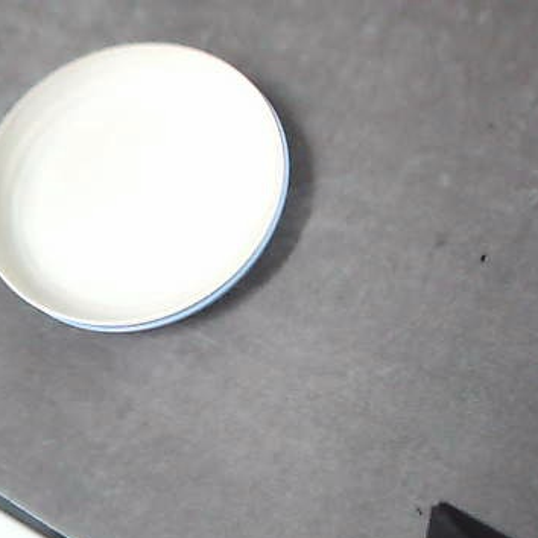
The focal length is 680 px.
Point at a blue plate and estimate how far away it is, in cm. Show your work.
Position in the image: (263, 245)
Opposite edges: (21, 298), (243, 76)
Apparent size = √((243 - 21)² + (298 - 76)²) = 314 px
Physical size ≈ 20.0 cm
Distance = focal length · physical size / apparent size = 680 · 20.0 / 314 = 43.3 cm
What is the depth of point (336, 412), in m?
0.384
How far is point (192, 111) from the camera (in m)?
0.463
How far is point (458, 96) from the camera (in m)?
0.424
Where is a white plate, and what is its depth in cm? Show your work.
Position in the image: (129, 183)
Opposite edges: (21, 297), (244, 75)
Apparent size = √((244 - 21)² + (297 - 75)²) = 315 px
Physical size ≈ 20.0 cm
Distance = focal length · physical size / apparent size = 680 · 20.0 / 315 = 43.2 cm
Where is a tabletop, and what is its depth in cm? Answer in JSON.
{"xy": [408, 382], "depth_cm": 37.8}
